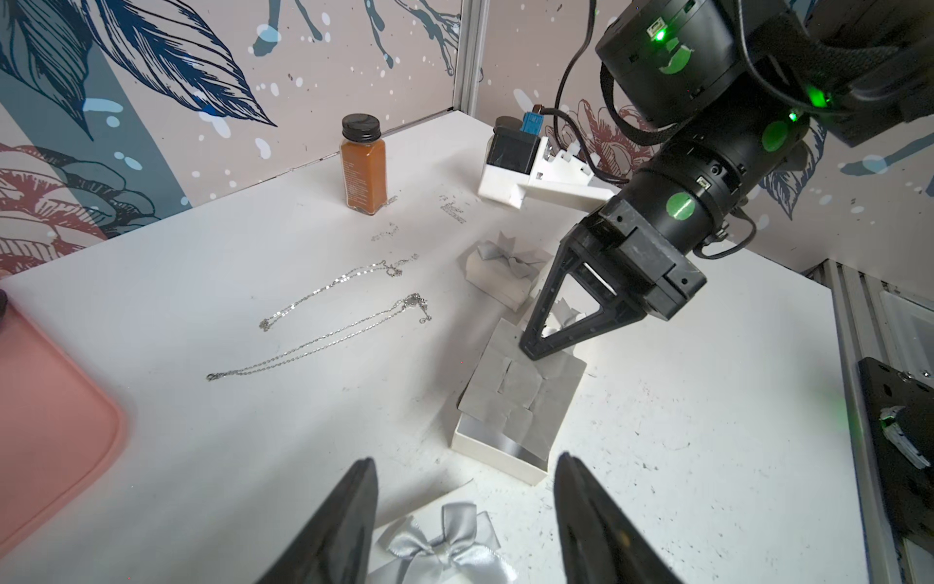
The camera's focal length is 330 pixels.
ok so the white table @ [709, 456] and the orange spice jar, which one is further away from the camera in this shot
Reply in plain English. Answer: That would be the orange spice jar.
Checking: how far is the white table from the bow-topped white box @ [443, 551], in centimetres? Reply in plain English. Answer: The distance is about 24.8 cm.
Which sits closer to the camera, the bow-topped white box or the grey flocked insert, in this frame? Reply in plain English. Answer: I'd say the bow-topped white box.
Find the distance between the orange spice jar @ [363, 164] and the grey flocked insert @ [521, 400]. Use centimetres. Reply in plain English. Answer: I get 30.7 cm.
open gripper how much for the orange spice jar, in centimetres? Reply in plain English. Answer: I'd estimate 5.2 cm.
